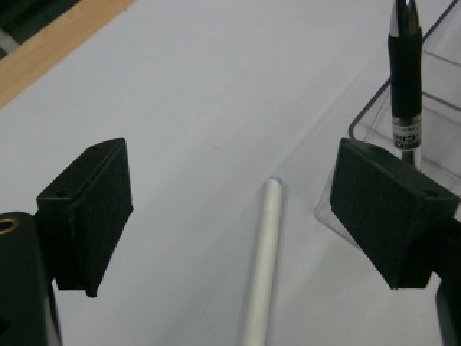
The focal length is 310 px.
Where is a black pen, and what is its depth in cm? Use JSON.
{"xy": [406, 32], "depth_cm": 11.5}
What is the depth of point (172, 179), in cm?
25.1
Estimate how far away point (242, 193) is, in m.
0.236
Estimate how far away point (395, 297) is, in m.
0.190
